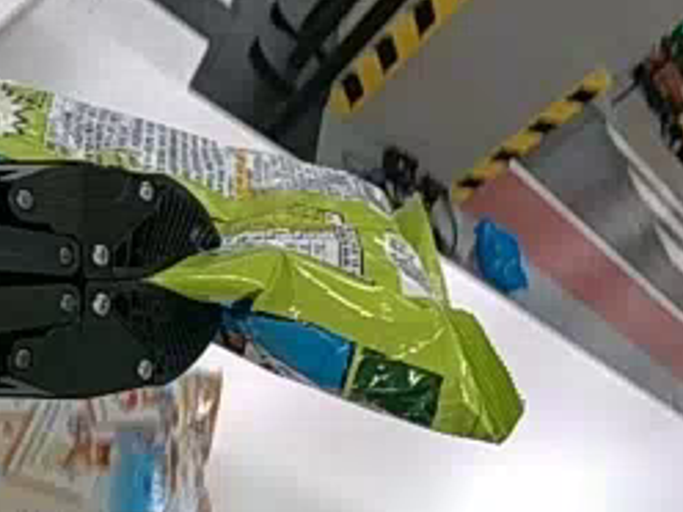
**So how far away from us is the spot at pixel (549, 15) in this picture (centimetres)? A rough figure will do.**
Roughly 201 cm.

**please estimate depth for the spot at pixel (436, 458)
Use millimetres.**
Roughly 517 mm.

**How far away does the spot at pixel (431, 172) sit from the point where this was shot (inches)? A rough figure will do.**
Roughly 97 in.

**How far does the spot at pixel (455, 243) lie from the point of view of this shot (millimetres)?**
Roughly 2292 mm.

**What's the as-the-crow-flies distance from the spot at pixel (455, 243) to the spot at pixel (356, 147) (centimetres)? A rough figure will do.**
Roughly 53 cm.

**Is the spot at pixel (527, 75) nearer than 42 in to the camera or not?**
No.

